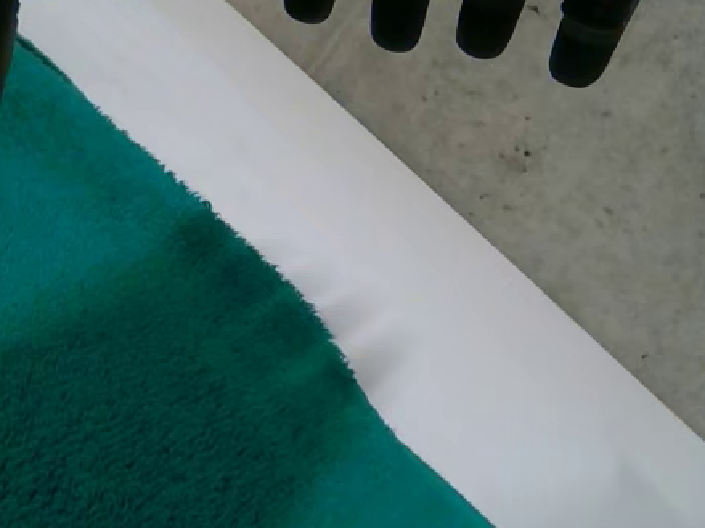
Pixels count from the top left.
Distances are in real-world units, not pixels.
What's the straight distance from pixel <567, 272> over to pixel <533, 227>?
4.7 cm

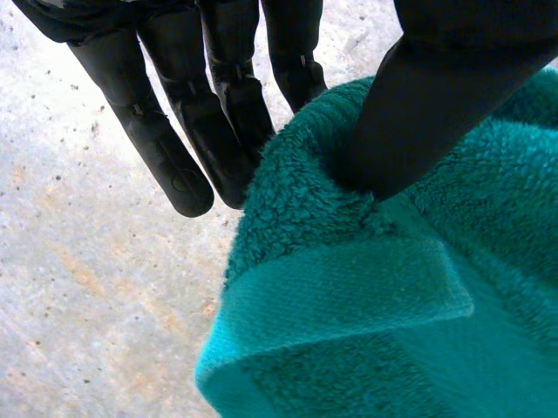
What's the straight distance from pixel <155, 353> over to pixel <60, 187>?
31.9 cm

